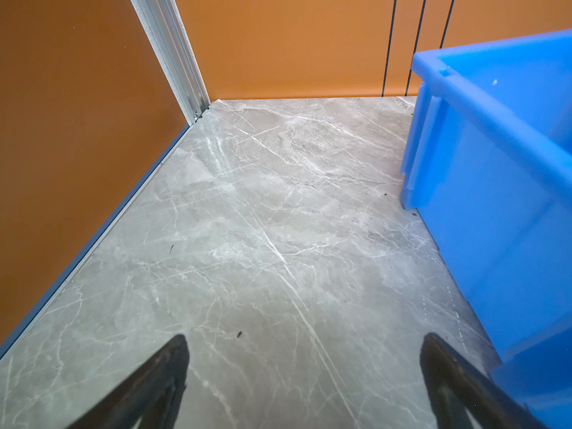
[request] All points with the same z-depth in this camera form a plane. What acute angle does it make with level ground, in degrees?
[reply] 43
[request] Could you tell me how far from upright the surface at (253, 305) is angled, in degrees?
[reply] 90
